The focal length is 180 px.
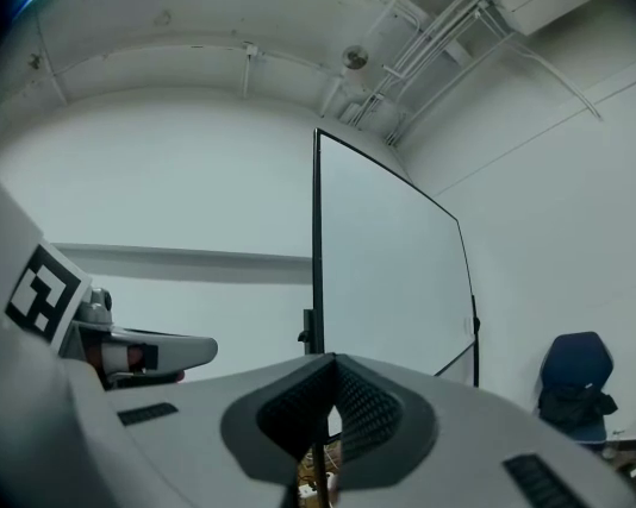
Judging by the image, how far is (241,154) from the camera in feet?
3.769

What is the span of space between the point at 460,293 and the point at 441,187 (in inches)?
43.50

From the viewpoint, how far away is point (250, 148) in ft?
3.909

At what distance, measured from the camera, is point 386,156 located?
186.3 cm

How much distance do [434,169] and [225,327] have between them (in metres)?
2.180

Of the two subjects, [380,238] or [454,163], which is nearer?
[380,238]

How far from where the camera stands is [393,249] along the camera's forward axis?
1.895 ft

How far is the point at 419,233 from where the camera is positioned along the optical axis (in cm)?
71.9

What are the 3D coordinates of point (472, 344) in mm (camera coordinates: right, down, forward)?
(970, 573, 821)

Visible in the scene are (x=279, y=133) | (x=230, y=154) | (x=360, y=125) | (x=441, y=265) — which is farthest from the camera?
(x=360, y=125)

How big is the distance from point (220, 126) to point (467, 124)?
6.866ft

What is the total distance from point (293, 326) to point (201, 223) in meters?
0.814

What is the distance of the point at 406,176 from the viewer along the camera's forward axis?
1822mm

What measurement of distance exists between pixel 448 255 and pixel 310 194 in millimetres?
994

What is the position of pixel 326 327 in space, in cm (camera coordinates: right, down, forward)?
(1.8, 16.3, 37.7)

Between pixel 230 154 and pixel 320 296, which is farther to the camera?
pixel 230 154

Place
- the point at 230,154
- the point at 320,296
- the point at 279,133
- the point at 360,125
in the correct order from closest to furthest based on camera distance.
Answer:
1. the point at 320,296
2. the point at 230,154
3. the point at 279,133
4. the point at 360,125

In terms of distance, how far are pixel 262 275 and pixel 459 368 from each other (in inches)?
65.41

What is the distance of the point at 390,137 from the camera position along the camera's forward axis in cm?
188.1

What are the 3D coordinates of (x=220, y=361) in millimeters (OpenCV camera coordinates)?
(-540, 571, 835)

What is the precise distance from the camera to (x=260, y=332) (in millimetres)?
982

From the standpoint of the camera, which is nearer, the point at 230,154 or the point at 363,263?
the point at 363,263

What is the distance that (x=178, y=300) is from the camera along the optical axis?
2.757 feet
